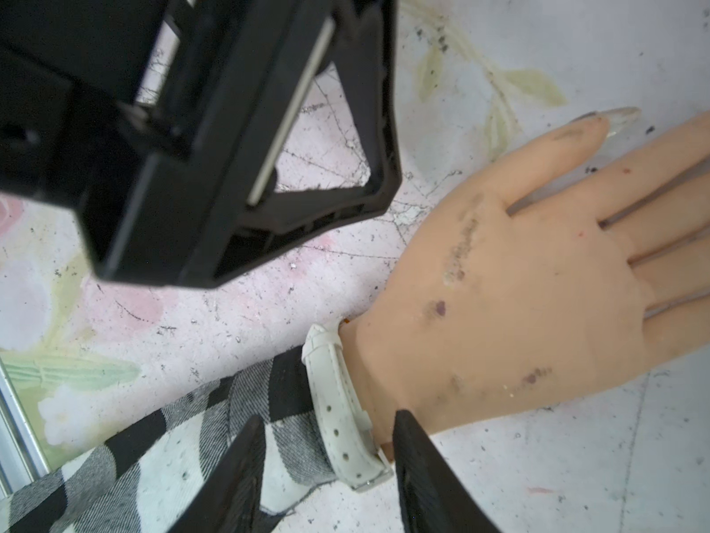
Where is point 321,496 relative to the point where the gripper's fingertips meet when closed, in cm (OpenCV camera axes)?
(-1.0, 7.0, 7.1)

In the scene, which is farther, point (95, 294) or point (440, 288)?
point (95, 294)

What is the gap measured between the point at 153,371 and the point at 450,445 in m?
0.177

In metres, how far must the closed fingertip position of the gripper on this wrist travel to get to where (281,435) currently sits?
0.022

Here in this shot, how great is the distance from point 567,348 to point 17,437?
13.37 inches

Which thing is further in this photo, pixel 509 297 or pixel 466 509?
pixel 509 297

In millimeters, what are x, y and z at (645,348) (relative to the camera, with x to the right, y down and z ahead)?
(102, 27, 117)

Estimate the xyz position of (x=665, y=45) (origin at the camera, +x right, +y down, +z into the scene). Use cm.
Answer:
(12.9, -8.6, 13.7)

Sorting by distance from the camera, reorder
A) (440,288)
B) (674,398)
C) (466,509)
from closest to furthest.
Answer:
(466,509) → (440,288) → (674,398)

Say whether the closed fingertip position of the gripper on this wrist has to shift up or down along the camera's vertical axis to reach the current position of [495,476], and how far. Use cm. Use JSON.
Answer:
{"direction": "down", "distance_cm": 4.6}

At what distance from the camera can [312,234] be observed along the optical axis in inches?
3.00

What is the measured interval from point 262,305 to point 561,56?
18.2cm

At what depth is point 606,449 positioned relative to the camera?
14.8 centimetres

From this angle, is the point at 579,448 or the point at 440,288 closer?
the point at 440,288

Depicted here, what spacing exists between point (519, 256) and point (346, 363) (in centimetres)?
7.3

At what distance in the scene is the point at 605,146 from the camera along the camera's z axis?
0.141m

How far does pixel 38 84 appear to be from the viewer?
3.3cm

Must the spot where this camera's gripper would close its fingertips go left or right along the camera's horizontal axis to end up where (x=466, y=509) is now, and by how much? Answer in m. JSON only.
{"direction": "right", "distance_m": 0.031}

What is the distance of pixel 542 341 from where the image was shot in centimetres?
11.1

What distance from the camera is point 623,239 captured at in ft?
0.403

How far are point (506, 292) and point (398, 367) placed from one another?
0.046 m

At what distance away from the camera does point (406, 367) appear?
0.110m

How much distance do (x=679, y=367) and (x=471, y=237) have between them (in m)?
0.112

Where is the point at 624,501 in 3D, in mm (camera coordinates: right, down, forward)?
(119, 98, 148)

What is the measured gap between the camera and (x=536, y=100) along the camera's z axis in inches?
5.66

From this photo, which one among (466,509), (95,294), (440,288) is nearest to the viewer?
(466,509)

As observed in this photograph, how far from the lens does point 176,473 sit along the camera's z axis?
0.372 feet
